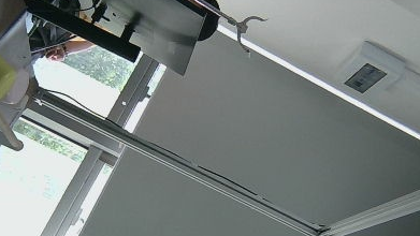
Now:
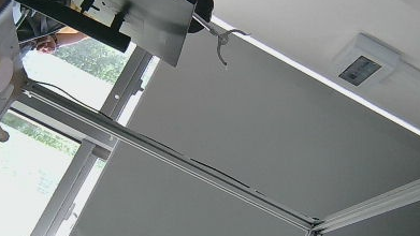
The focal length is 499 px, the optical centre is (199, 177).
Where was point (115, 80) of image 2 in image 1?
[122, 87]
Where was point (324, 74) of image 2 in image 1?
[330, 82]
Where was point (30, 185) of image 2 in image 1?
[38, 190]
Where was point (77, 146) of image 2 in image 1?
[85, 152]
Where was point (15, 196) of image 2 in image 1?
[23, 202]
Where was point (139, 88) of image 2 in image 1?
[145, 95]
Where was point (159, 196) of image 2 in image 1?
[166, 202]
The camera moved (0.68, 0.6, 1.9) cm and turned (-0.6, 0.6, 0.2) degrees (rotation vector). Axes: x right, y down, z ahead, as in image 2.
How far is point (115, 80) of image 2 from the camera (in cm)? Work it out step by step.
In image 1: (122, 87)
Lens distortion: small
Corrected for the turn = (122, 87) rotated by (0.6, -0.6, -0.2) degrees = (116, 82)
Disparity in y = 82 - 80 = 2 px, too small to triangulate
Depth by eye ≈ 296.3 cm
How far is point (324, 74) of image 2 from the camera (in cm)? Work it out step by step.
In image 1: (330, 82)
Lens distortion: small
Corrected for the turn = (330, 82) rotated by (0.6, -0.6, -0.2) degrees = (324, 76)
Disparity in y = 76 - 74 = 2 px, too small to triangulate
Depth by eye ≈ 290.9 cm
